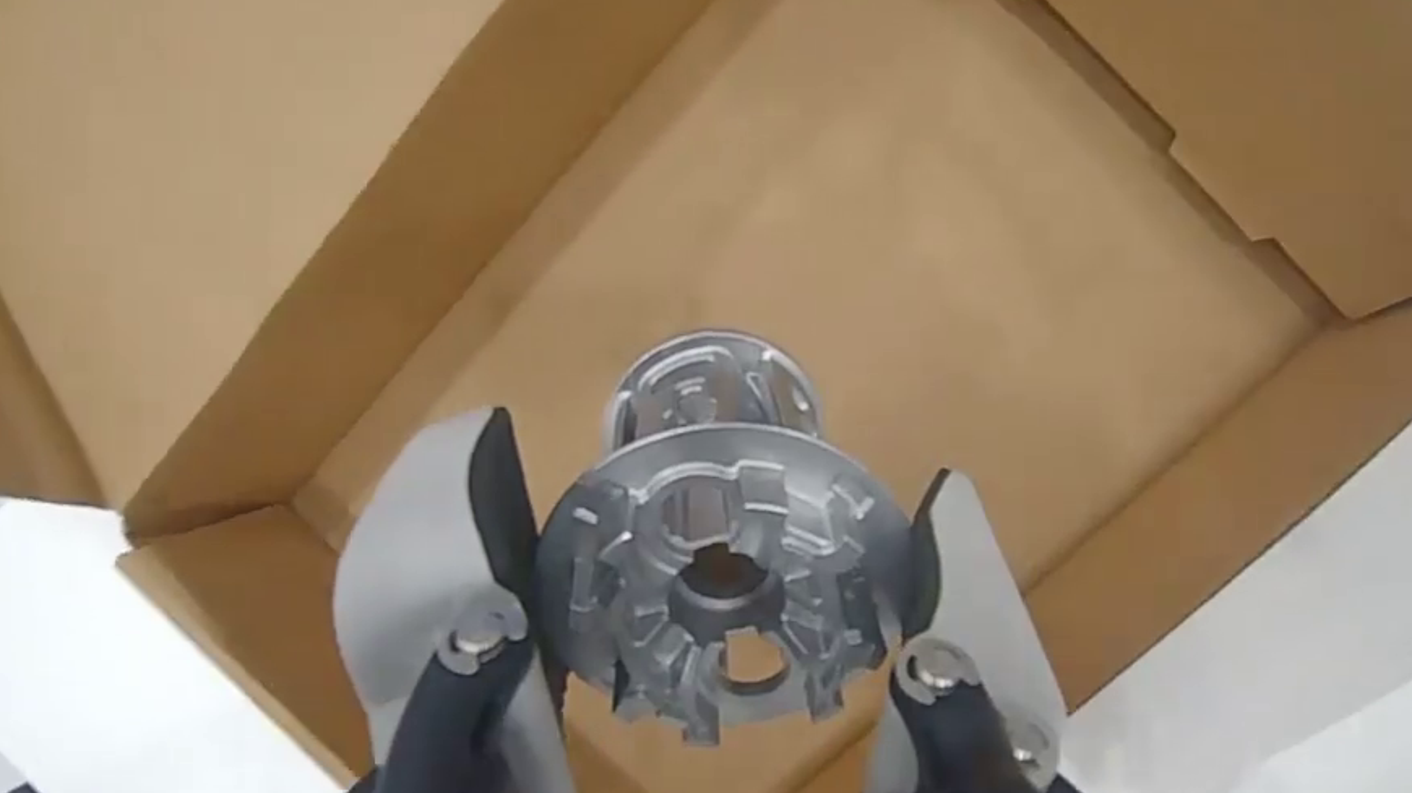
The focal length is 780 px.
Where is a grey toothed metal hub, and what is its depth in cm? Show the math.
Location: (719, 576)
Opposite edges: (604, 440), (851, 677)
Apparent span = √((851 - 604)² + (677 - 440)²) = 342 px
Actual span ≈ 5.4 cm
Depth = focal length · actual span / apparent span = 780 · 5.4 / 342 = 12.3 cm
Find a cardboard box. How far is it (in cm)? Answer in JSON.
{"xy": [250, 52], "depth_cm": 21.7}
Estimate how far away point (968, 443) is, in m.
0.246
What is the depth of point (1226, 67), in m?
0.195
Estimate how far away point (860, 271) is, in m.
0.244
